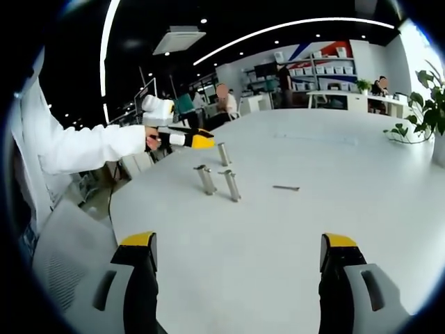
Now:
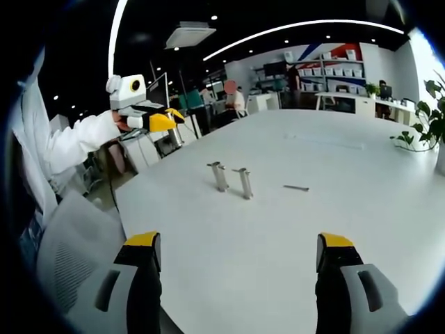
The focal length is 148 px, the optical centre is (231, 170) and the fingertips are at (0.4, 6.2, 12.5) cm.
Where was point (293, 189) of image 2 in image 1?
[283, 189]
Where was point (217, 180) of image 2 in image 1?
[204, 183]
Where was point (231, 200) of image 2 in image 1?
[220, 203]
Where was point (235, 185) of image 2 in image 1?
[222, 188]
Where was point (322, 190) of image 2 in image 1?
[313, 188]
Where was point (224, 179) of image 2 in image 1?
[211, 182]
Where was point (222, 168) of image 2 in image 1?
[208, 171]
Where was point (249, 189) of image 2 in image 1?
[236, 191]
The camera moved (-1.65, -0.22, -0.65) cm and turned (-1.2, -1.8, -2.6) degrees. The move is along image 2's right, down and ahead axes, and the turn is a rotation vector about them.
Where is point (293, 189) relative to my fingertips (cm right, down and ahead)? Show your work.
In image 1: (283, 189)
Lens distortion: small
Without the rotation = (283, 189) rotated by (1.2, 1.8, 2.6) degrees = (287, 189)
Shift in x = 287 - 293 = -6 px, too small to triangulate
Depth by eye: about 27.1 cm
Right of the camera: about 12.2 cm
Down from the camera: about 3.8 cm
From the fingertips = (right, down, depth) - fingertips = (12.2, 3.8, 27.1) - (0.4, 6.2, 12.5) = (11.8, -2.4, 14.6) cm
Between the fingers? no
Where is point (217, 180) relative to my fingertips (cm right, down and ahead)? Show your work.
In image 1: (204, 183)
Lens distortion: small
Without the rotation = (204, 183) rotated by (1.2, 1.8, 2.6) degrees = (208, 179)
Shift in x = 208 - 217 = -9 px, too small to triangulate
Depth by eye: about 31.0 cm
Right of the camera = (x - centre x) * depth / focal length = (217 - 231) * 31.0 / 148 = -2.9 cm
Down from the camera = (y - centre y) * depth / focal length = (180 - 170) * 31.0 / 148 = 2.1 cm
From the fingertips = (right, down, depth) - fingertips = (-2.9, 2.1, 31.0) - (0.4, 6.2, 12.5) = (-3.3, -4.1, 18.5) cm
Between the fingers? no
